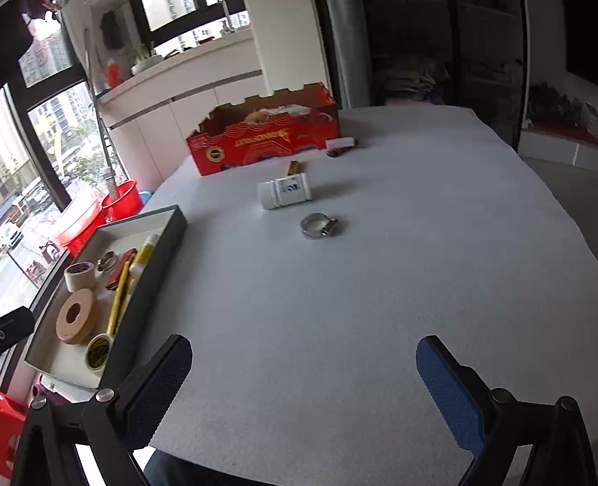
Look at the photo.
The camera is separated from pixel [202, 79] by 1116 millimetres.
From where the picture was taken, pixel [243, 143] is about 480 millimetres away.
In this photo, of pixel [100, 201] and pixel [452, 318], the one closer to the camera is pixel [452, 318].
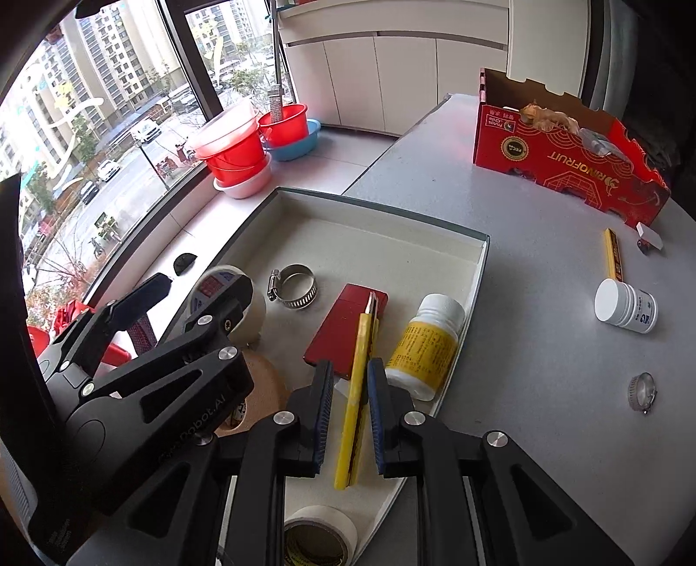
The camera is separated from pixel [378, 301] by 185 millimetres.
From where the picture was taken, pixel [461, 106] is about 377 millimetres away.
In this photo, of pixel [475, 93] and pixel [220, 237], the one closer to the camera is pixel [475, 93].
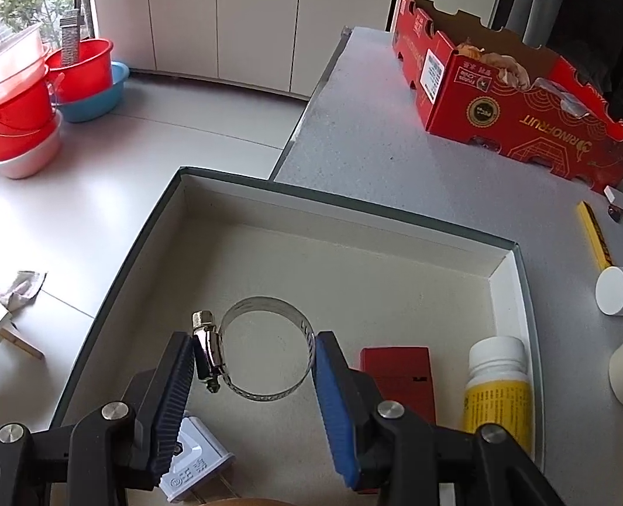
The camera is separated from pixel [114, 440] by 63 millimetres.
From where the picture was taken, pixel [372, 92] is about 349 millimetres away.
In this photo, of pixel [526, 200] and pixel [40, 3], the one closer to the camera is pixel [526, 200].
